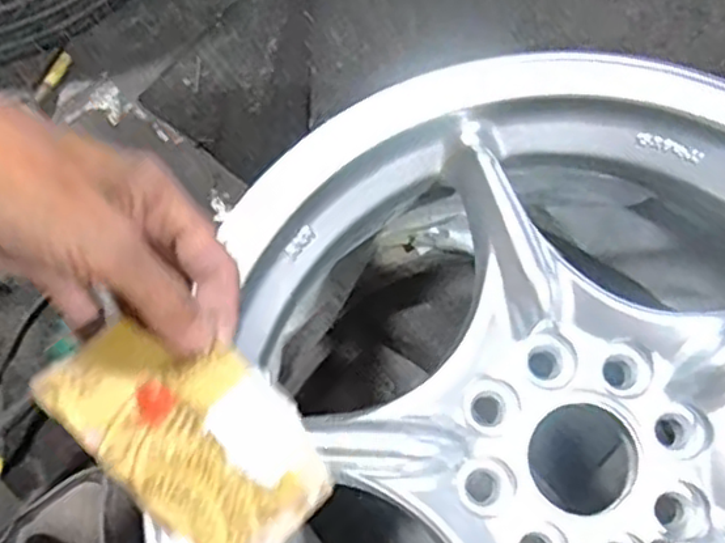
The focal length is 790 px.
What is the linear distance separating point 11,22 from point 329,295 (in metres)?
0.436

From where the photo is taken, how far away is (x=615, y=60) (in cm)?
41.2

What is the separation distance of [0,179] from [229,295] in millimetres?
105

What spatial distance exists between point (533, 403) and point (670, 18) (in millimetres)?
618

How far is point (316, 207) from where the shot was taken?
409mm

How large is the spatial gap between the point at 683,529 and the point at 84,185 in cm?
32.1

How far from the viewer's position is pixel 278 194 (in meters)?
0.396

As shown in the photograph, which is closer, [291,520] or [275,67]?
[291,520]

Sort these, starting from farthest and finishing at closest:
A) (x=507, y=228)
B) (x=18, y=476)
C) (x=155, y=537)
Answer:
(x=18, y=476) → (x=507, y=228) → (x=155, y=537)

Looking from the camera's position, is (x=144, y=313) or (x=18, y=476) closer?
(x=144, y=313)

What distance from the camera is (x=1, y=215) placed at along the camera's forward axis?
0.870 ft

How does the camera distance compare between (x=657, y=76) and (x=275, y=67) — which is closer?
(x=657, y=76)

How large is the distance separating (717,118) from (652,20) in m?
0.492

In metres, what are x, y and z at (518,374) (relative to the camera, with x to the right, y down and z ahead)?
(0.078, 0.051, 0.395)

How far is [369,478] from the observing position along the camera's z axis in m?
0.367

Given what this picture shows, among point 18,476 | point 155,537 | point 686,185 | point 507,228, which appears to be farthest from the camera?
point 18,476

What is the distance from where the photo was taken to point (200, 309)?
0.325m

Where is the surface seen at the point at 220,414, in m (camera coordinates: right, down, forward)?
(-0.056, 0.056, 0.308)

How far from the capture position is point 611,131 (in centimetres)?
43.8

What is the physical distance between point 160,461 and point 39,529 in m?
0.393

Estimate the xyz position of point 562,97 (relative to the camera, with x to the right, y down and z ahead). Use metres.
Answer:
(0.105, -0.092, 0.421)

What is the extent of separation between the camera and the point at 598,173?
46.4 cm

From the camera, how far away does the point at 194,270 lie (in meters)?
0.325
